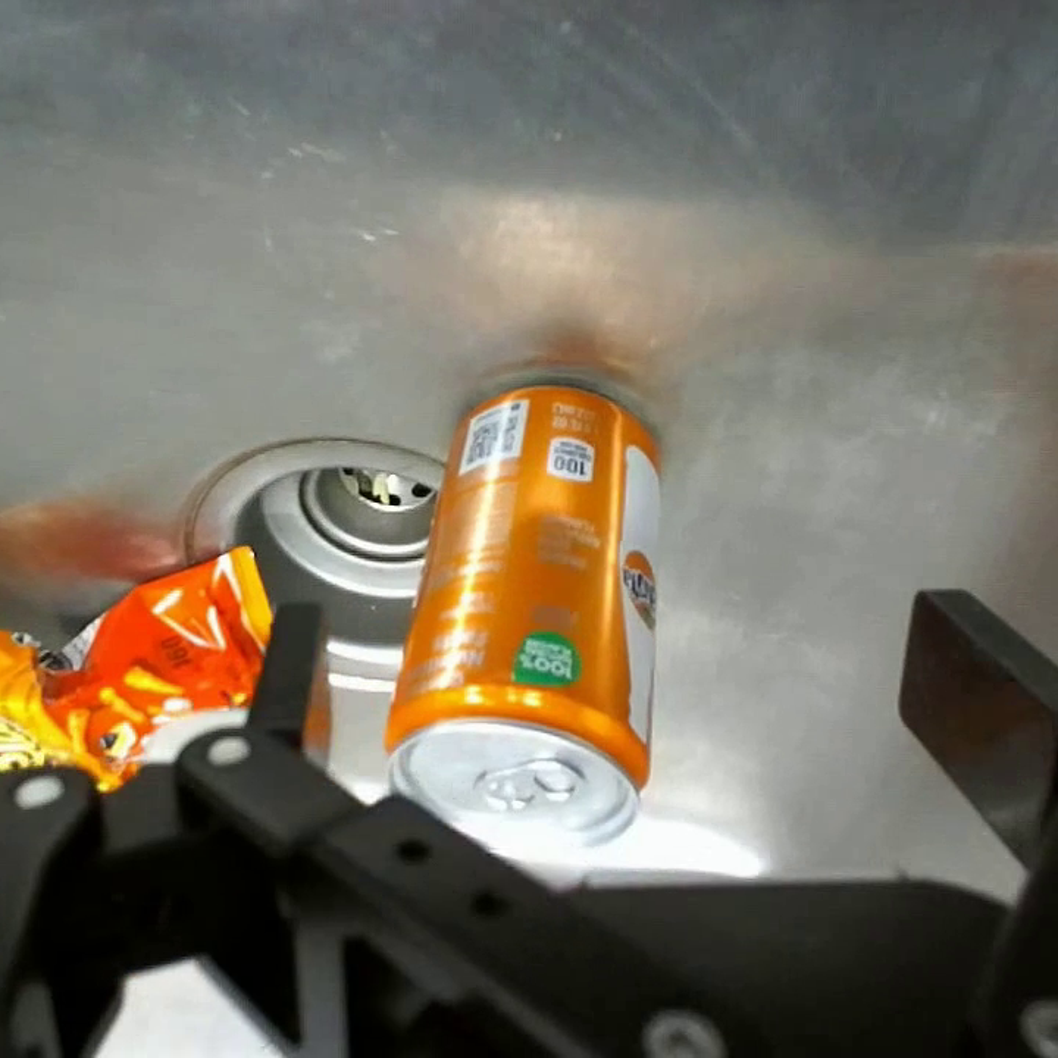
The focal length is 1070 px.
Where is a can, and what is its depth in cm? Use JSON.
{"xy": [519, 717], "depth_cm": 21.4}
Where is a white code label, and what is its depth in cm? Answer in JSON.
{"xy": [494, 438], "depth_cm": 26.9}
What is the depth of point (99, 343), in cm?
28.5
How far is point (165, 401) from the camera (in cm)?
30.0
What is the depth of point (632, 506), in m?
0.258
